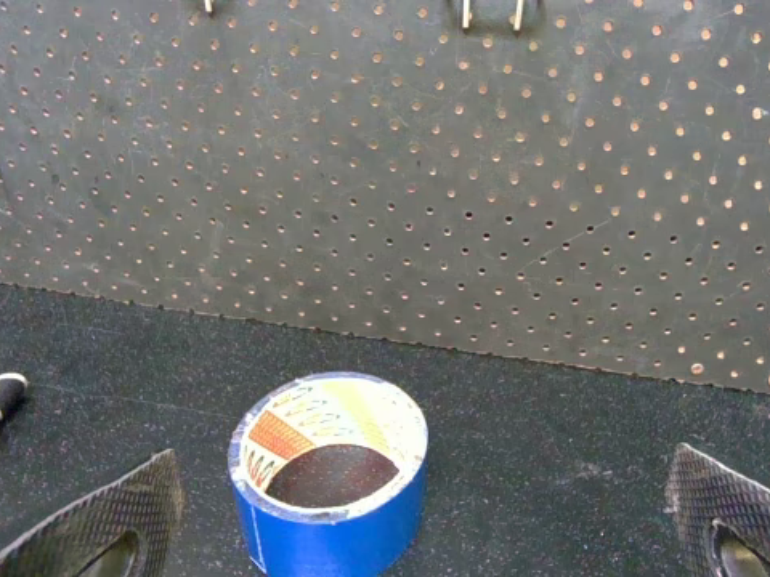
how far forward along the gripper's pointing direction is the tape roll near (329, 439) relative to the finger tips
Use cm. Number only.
14.4
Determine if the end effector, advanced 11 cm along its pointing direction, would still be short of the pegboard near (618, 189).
yes
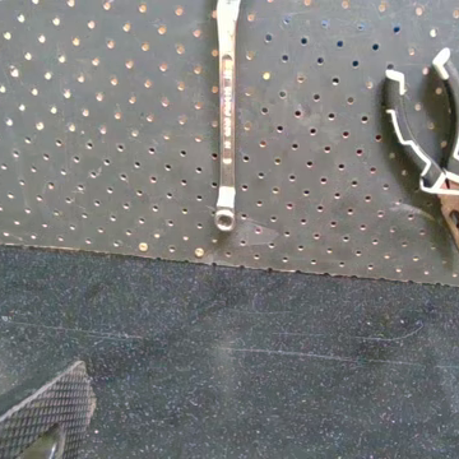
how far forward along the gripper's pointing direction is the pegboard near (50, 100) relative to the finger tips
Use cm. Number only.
25.5
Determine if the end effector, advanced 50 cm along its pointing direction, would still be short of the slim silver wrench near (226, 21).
no
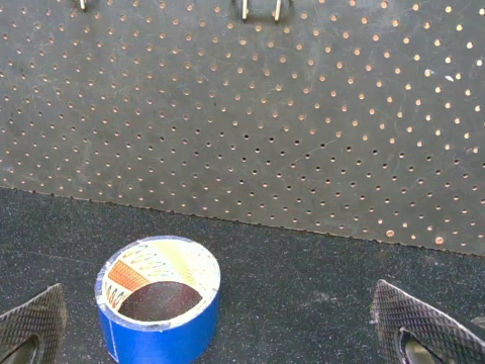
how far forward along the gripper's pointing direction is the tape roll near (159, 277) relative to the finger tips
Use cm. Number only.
14.3
